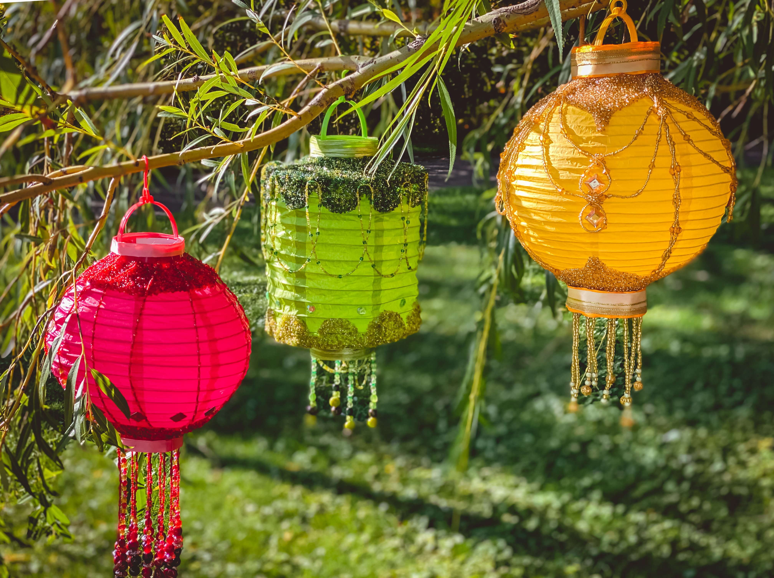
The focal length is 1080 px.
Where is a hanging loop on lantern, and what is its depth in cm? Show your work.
Position in the image: (147, 238)
Endpoints: (142, 156), (150, 256)
Apparent size = sqrt((150 - 142)^2 + (256 - 156)^2) = 100 px
Physical size ≈ 8.9 cm
Depth = focal length * physical size / apparent size = 1080 * 8.9 / 100 = 96.1 cm
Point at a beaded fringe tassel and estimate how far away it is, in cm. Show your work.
Position in the image: (593, 368)
Endpoints: (609, 319), (621, 423)
Apparent size = sqrt((621 - 609)^2 + (423 - 319)^2) = 105 px
Physical size ≈ 10.0 cm
Depth = focal length * physical size / apparent size = 1080 * 10.0 / 105 = 102.9 cm
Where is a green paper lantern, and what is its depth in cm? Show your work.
Position in the image: (342, 261)
Endpoints: (342, 96), (344, 430)
Apparent size = sqrt((344 - 342)^2 + (430 - 96)^2) = 334 px
Physical size ≈ 32.3 cm
Depth = focal length * physical size / apparent size = 1080 * 32.3 / 334 = 104.4 cm
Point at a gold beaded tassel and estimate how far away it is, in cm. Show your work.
Position in the image: (575, 365)
Endpoints: (573, 411), (577, 313)
Apparent size = sqrt((577 - 573)^2 + (411 - 313)^2) = 98 px
Physical size ≈ 9.4 cm
Depth = focal length * physical size / apparent size = 1080 * 9.4 / 98 = 103.6 cm
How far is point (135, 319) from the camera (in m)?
0.924
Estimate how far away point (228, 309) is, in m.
0.969
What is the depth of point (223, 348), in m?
0.954
